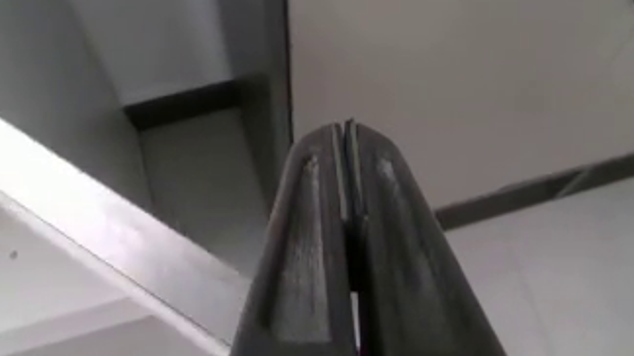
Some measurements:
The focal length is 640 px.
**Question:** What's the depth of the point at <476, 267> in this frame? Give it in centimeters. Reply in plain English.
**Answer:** Estimated at 101.7 centimetres.

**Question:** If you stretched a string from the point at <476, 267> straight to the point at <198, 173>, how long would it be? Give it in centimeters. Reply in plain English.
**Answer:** Approximately 46.9 centimetres.

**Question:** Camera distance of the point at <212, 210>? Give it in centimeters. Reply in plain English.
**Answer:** I'd estimate 103.5 centimetres.

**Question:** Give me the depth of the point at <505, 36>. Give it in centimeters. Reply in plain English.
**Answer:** 47.2 centimetres.

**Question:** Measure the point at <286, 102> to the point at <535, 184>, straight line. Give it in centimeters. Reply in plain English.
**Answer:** About 57.4 centimetres apart.

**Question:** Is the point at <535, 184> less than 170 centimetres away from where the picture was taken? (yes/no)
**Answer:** yes

